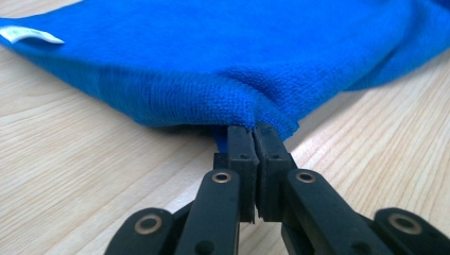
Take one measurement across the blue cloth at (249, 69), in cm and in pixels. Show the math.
Physical size ~ 26.9 cm
Opposite edges: (44, 69), (414, 69)
Size in pixels = 414 - 44 = 370 px
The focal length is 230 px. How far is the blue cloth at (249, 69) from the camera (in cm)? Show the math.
Depth = focal length * physical size / size in pixels = 230 * 26.9 / 370 = 16.7 cm
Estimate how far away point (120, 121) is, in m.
0.145
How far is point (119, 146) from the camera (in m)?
0.136
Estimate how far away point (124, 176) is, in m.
0.126
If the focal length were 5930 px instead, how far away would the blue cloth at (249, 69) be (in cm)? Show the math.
Depth = focal length * physical size / size in pixels = 5930 * 26.9 / 370 = 431.1 cm
